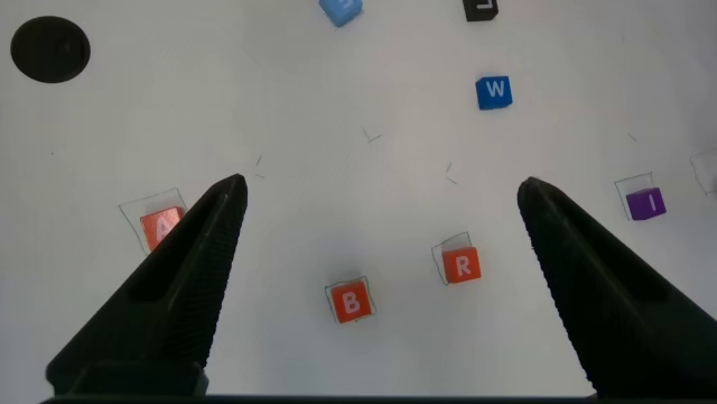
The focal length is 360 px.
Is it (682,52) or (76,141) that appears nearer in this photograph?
(76,141)

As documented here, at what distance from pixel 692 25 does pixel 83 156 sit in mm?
680

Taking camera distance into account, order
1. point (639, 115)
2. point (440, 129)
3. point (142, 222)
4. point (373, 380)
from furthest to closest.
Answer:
point (639, 115) > point (440, 129) > point (373, 380) > point (142, 222)

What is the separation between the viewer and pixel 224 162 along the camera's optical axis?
0.32 m

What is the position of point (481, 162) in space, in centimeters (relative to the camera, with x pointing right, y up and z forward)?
(13.2, 4.0, 36.9)

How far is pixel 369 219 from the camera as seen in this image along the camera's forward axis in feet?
1.12

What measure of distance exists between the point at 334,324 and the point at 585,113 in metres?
0.35

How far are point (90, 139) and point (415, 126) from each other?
11.45 inches

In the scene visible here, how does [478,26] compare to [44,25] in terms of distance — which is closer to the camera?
[44,25]

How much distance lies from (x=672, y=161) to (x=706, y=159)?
0.05 meters

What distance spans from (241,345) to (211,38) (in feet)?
0.90

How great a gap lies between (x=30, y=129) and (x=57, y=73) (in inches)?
2.05

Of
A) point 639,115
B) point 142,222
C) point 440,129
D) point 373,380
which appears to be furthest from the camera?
point 639,115

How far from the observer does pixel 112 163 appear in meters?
0.31

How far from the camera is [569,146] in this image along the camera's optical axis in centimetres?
39.1

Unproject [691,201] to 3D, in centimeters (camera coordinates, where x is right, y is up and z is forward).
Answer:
(39.6, -0.1, 41.7)

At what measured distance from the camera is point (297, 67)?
0.34 meters

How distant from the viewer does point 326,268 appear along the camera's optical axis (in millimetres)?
331

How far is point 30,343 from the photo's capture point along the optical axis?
11.16 inches

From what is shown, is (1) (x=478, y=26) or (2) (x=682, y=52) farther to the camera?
(2) (x=682, y=52)

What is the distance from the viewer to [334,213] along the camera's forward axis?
1.105 ft

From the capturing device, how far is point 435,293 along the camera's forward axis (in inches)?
13.72

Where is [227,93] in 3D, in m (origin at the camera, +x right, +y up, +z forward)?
(-0.113, 0.097, 0.328)
